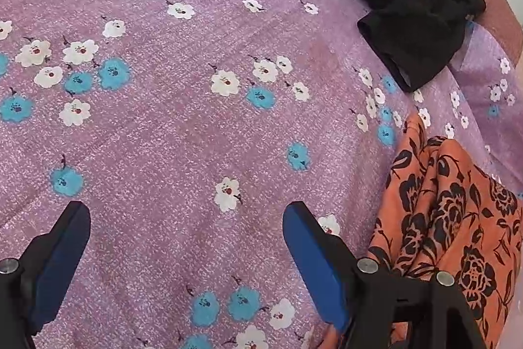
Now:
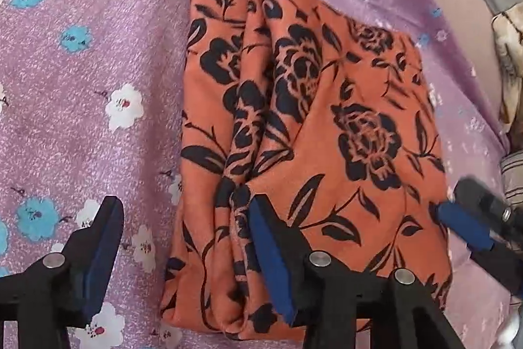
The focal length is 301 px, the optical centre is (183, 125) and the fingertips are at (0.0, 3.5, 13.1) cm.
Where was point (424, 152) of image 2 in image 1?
[506, 301]
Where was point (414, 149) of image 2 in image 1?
[502, 296]
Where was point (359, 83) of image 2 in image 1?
[485, 234]
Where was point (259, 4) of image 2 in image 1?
[436, 160]
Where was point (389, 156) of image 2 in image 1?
[484, 294]
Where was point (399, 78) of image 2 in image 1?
[509, 240]
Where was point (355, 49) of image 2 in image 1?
[490, 206]
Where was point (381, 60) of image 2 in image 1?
[504, 221]
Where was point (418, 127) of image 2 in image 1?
[508, 281]
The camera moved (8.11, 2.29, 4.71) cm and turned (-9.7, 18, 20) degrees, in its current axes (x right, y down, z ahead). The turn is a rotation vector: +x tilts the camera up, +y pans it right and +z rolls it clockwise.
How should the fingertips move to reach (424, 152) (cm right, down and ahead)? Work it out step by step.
Same point in image 1: (506, 301)
Lens distortion: too large to triangulate
Depth: about 18.0 cm
Right of the camera: about 19.1 cm
Down from the camera: about 2.1 cm
From the fingertips = (right, down, depth) - fingertips = (19.1, 2.1, 18.0) - (0.0, 3.5, 13.1) = (19.1, -1.4, 4.9) cm
Between the fingers? no
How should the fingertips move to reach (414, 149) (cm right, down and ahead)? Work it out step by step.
Same point in image 1: (502, 296)
Lens distortion: too large to triangulate
Depth: about 17.7 cm
Right of the camera: about 17.4 cm
Down from the camera: about 1.8 cm
From the fingertips = (right, down, depth) - fingertips = (17.4, 1.8, 17.7) - (0.0, 3.5, 13.1) = (17.4, -1.7, 4.6) cm
Between the fingers? no
